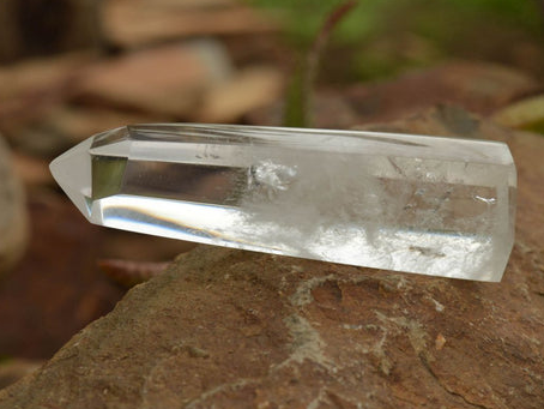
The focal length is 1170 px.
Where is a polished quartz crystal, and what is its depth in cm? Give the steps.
Location: (306, 193)
Endpoints: (50, 168), (511, 215)
Size in the image = sqrt((511 - 50)^2 + (215 - 168)^2) = 463 px
Physical size ≈ 9.8 cm
Distance = focal length * physical size / size in the image = 1170 * 9.8 / 463 = 24.8 cm
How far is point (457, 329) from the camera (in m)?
0.243
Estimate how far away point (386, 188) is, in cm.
24.7
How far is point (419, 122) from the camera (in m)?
0.296
